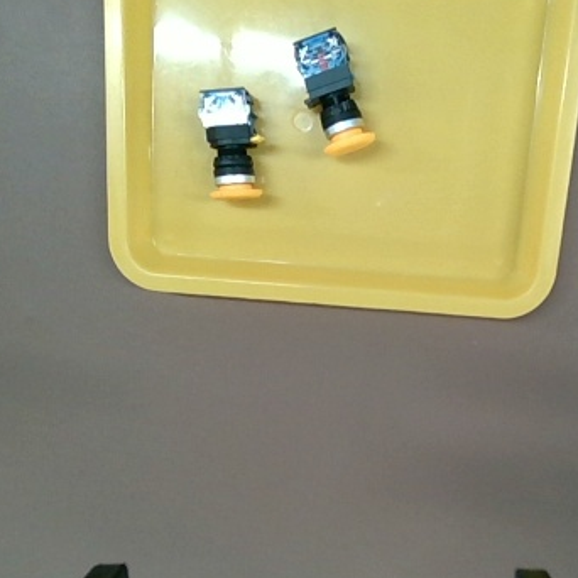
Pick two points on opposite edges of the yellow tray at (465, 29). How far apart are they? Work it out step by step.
True size ≈ 33.4 cm
Edges: (109, 127), (575, 127)
Size in the image = 575 - 109 = 466 px
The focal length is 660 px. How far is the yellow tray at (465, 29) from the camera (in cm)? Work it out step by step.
Distance from the camera = focal length × true size / size in the image = 660 × 33.4 / 466 = 47.3 cm
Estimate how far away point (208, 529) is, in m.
0.57
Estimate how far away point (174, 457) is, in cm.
55.1
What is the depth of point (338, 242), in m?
0.51
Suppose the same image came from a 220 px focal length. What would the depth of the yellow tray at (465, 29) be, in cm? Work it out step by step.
Distance from the camera = focal length × true size / size in the image = 220 × 33.4 / 466 = 15.8 cm
